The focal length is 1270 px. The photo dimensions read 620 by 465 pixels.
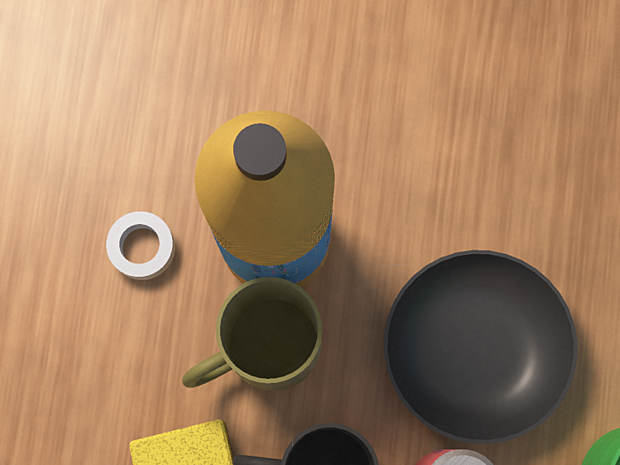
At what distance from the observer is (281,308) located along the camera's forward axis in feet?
3.31

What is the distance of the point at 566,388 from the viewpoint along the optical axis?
3.178ft

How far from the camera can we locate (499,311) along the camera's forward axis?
3.310 feet

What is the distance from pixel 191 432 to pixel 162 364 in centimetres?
6.9

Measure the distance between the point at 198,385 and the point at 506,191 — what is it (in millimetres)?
294

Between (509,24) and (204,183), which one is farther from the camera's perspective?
(509,24)

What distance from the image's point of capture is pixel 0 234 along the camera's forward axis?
3.360ft

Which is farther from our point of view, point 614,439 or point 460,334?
point 460,334

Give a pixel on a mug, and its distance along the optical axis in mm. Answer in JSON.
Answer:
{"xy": [264, 336], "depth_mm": 1006}

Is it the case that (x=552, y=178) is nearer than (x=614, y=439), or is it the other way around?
(x=614, y=439)

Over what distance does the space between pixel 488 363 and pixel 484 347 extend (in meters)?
0.01

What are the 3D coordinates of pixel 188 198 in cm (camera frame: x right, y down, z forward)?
(-9.8, -2.7, 102.9)

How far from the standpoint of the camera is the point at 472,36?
1052mm

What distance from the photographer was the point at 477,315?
1.01 meters

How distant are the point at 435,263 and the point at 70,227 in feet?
0.97

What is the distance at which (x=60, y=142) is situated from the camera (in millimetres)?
1037

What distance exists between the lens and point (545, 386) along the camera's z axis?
98.6 centimetres

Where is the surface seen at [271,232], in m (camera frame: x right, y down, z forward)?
(-0.023, 0.000, 0.774)
